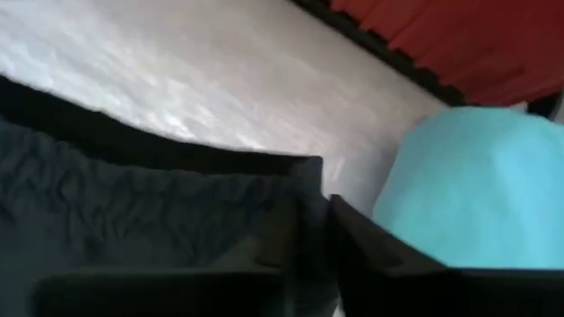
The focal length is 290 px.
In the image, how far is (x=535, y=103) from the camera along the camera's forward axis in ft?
1.005

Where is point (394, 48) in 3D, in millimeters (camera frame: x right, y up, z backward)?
(110, 107, -283)

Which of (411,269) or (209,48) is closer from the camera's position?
(411,269)

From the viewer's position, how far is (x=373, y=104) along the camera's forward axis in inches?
11.41

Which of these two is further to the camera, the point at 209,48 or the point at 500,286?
the point at 209,48

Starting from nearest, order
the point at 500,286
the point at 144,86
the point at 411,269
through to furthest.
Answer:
the point at 500,286 < the point at 411,269 < the point at 144,86

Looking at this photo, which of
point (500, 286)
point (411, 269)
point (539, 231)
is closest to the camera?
point (500, 286)

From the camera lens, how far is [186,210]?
21.5cm

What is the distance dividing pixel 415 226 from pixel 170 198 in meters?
0.172

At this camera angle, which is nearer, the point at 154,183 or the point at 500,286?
the point at 500,286

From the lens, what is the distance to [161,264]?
0.676 ft

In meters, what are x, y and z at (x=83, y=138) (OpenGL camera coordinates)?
(-0.147, 0.015, -0.215)

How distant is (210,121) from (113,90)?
0.253 feet

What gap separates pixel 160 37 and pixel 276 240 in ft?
0.769

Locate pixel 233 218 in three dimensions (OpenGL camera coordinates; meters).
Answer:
(-0.037, -0.045, -0.219)

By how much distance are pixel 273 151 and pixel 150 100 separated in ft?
0.355

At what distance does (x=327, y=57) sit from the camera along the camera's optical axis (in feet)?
0.939

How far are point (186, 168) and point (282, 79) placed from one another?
11.8 centimetres

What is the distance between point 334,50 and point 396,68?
70 millimetres

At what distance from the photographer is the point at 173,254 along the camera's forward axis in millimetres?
209

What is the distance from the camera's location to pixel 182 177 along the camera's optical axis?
0.217 metres

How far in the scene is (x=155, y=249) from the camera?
0.208 m

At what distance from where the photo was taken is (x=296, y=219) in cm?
9.3
